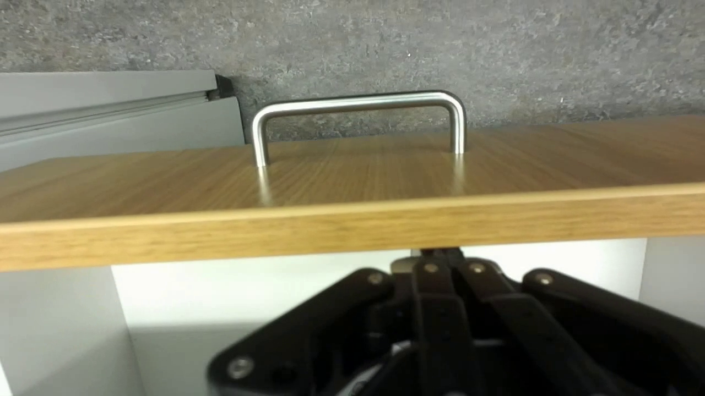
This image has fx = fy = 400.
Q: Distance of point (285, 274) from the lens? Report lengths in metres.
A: The depth of point (285, 274) is 0.288m.
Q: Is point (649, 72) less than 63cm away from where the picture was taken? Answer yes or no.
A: No.
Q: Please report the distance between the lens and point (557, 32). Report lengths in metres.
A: Relative to the camera, point (557, 32) sits at a depth of 0.882m.
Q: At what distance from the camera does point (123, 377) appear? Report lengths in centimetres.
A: The distance from the camera to point (123, 377) is 29.3cm.
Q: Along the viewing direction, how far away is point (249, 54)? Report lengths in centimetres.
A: The z-distance from the camera to point (249, 54) is 91.5cm.
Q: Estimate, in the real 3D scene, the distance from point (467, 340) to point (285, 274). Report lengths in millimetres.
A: Taking depth into account, point (467, 340) and point (285, 274) are 214mm apart.
